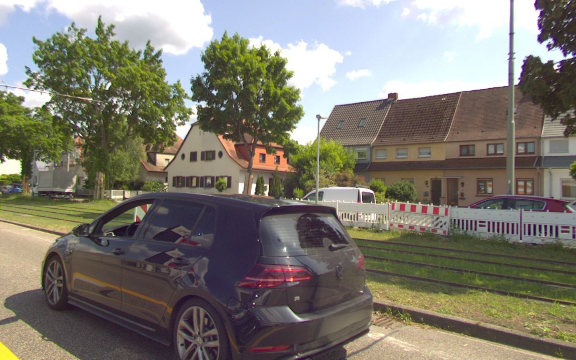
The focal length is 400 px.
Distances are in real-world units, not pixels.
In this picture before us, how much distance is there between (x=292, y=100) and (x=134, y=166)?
119 feet

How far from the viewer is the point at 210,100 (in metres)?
20.4

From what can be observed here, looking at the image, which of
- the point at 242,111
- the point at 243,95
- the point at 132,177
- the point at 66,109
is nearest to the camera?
the point at 243,95

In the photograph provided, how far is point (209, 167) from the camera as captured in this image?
143 feet

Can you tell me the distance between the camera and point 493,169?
96.1 feet

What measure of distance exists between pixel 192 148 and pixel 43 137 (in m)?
15.2

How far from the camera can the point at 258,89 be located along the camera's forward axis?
20.3m

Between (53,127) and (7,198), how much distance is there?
34.1 metres

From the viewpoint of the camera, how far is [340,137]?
3961 centimetres

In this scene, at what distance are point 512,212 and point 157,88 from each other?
2564cm

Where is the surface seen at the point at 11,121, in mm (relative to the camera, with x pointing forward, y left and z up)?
(39494, 28184, 5783)

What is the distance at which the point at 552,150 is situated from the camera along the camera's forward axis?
27800 mm

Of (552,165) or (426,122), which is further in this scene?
(426,122)

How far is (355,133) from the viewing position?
128ft

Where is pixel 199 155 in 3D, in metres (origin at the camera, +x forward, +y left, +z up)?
(44.65, 9.95, 2.73)

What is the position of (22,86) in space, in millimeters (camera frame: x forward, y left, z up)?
(30663, 21020, 7220)

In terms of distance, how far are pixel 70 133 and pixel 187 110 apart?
10969 millimetres

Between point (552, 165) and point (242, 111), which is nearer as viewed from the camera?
point (242, 111)

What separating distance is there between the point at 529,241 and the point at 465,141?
2053 cm

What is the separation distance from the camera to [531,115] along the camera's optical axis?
3033 centimetres

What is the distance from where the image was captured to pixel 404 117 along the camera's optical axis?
37.3m

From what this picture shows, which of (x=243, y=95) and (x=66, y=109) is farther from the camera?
(x=66, y=109)

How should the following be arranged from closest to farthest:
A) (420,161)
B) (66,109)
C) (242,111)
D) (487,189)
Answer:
(242,111)
(487,189)
(420,161)
(66,109)
